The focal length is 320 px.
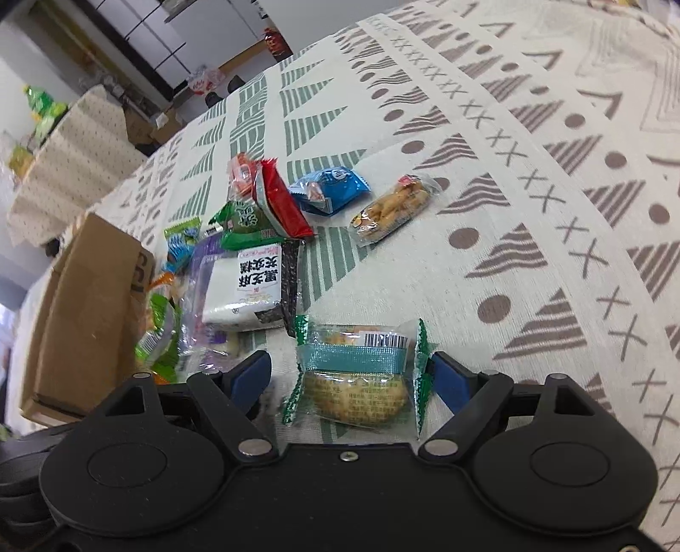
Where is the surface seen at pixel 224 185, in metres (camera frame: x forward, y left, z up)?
(0.322, 0.139, 0.104)

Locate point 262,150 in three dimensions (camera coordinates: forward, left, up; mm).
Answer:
(313, 94, 139)

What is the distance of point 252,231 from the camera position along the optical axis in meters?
0.211

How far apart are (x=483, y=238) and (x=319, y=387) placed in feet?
0.375

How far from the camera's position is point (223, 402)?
0.073 m

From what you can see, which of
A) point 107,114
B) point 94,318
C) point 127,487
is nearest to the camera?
point 127,487

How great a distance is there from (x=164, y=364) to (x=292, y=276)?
4.88 inches

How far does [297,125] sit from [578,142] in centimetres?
26.5

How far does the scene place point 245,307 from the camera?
17.2 centimetres

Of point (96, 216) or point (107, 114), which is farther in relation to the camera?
point (107, 114)

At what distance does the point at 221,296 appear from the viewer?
183 mm

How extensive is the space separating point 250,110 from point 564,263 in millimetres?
429

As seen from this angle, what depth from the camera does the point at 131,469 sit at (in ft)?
0.132

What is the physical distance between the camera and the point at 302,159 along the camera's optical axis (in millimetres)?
267

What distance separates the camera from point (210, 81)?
74.01 inches

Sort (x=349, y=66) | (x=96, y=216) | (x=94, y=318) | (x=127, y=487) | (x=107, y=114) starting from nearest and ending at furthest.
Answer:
(x=127, y=487), (x=94, y=318), (x=96, y=216), (x=349, y=66), (x=107, y=114)

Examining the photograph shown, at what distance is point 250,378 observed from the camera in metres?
0.116

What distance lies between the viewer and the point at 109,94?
1.861 meters

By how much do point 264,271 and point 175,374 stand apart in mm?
118

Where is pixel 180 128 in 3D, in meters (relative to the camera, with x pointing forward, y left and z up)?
(1.665, 1.092, 0.979)

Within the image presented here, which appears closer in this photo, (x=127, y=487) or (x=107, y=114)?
(x=127, y=487)

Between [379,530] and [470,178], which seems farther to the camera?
[470,178]

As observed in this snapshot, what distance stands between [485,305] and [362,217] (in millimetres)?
88
